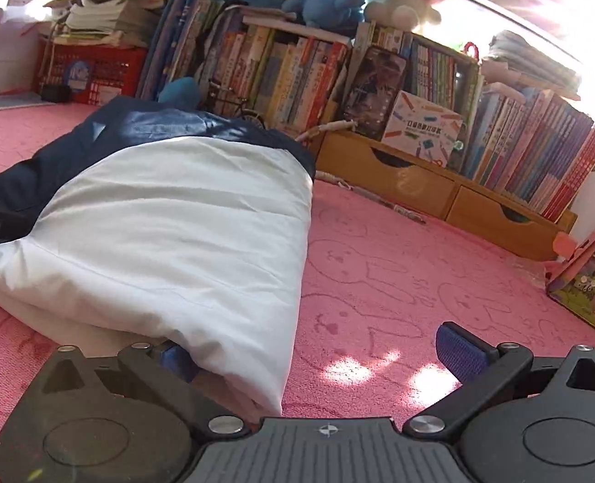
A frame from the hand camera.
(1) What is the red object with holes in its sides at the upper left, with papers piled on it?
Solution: It is a red plastic basket.
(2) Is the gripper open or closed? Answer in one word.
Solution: Open
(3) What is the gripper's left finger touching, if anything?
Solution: The left finger is touching the white and navy fabric item.
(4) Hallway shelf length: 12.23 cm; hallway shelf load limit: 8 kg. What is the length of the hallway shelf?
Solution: The hallway shelf is 12.23 cm long.
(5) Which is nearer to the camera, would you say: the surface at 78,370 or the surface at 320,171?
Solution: the surface at 78,370
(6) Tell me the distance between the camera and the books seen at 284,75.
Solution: 22.2 inches
